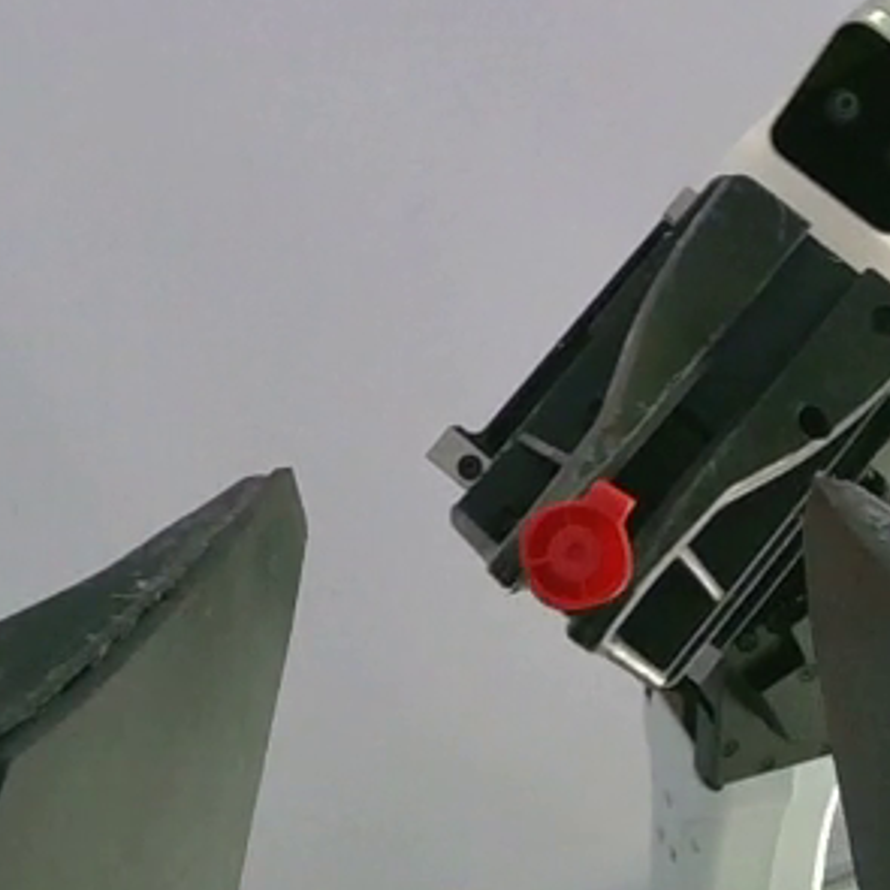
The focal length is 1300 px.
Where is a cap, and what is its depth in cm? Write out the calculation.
Location: (580, 547)
Opposite edges: (563, 501), (606, 600)
Apparent span = √((606 − 563)² + (600 − 501)²) = 108 px
Actual span ≈ 1.8 cm
Depth = focal length × actual span / apparent span = 1300 × 1.8 / 108 = 21.7 cm
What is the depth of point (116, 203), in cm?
69.1
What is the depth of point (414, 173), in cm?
73.5
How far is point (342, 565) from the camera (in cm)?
74.1
